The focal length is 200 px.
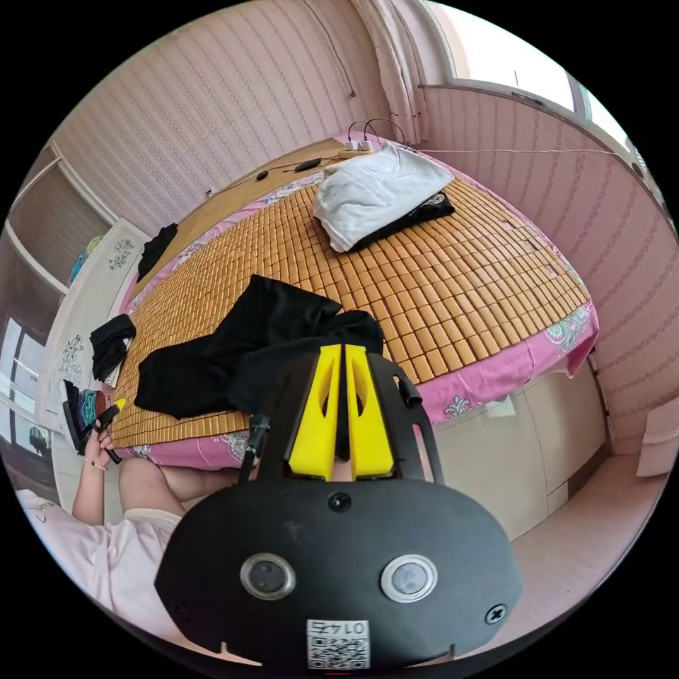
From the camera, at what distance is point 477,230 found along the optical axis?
316 mm

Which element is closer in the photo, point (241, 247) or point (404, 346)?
point (404, 346)

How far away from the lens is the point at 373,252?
1.160ft

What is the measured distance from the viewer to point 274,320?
33.1 centimetres

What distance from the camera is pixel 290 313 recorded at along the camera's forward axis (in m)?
0.332

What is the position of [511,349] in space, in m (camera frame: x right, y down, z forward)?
(0.244, 0.002, 0.225)

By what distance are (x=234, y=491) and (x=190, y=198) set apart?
78.73 inches

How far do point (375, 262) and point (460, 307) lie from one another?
6.72 inches

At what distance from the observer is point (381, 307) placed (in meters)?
0.303

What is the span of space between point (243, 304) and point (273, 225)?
1.044ft

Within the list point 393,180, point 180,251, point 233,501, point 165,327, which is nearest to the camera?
point 233,501

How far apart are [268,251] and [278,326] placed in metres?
0.269

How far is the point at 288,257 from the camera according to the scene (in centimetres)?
42.8

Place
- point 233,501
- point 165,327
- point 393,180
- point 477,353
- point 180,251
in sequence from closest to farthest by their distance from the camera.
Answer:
point 233,501 → point 477,353 → point 393,180 → point 165,327 → point 180,251

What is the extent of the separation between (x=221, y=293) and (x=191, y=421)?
32.6 cm

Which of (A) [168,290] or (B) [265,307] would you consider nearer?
(B) [265,307]

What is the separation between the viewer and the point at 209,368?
36.0cm

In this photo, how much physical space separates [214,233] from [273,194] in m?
0.302

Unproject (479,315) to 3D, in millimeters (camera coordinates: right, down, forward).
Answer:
(209, -49, 256)

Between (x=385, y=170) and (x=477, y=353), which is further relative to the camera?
(x=385, y=170)

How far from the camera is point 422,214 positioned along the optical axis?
338 mm

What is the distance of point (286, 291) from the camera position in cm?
35.5

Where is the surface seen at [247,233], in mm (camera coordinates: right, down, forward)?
(-317, -383, 559)
